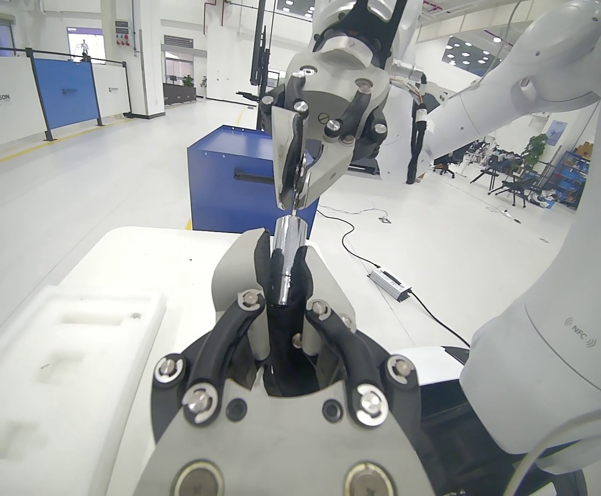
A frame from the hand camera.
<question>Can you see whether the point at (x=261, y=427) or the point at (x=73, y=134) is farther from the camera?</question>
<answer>The point at (x=73, y=134).</answer>
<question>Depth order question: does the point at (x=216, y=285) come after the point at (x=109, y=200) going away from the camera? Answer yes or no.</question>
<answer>No.</answer>
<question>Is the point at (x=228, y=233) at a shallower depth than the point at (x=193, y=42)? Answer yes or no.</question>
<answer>Yes.</answer>
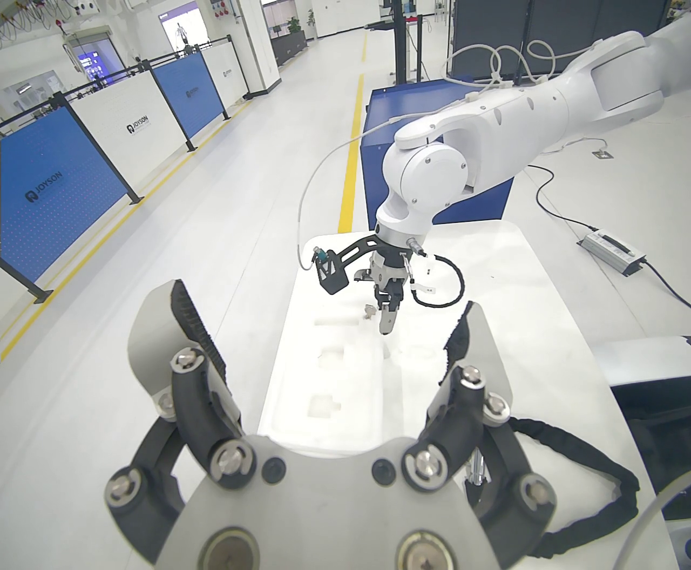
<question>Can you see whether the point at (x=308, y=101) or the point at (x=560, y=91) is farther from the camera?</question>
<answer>The point at (x=308, y=101).</answer>
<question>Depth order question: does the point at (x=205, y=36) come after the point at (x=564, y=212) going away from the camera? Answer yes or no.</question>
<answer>Yes.</answer>
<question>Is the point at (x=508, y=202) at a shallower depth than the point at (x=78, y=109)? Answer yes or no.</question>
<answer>Yes.</answer>
